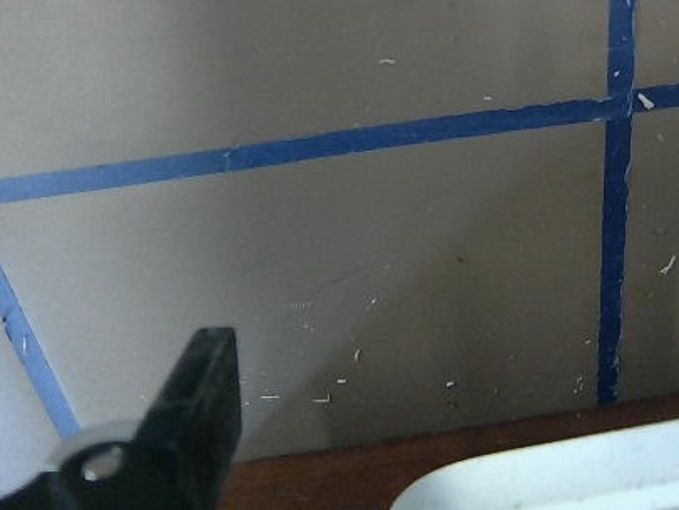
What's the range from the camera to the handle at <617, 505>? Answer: The distance from the camera to the handle at <617, 505> comes out to 0.204 m.
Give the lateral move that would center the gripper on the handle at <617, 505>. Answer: The arm's lateral step to align the jaws with the handle at <617, 505> is 0.041 m right.
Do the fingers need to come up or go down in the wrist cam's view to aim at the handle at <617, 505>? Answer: Seen from the hand camera, aiming at the handle at <617, 505> calls for a shift down.
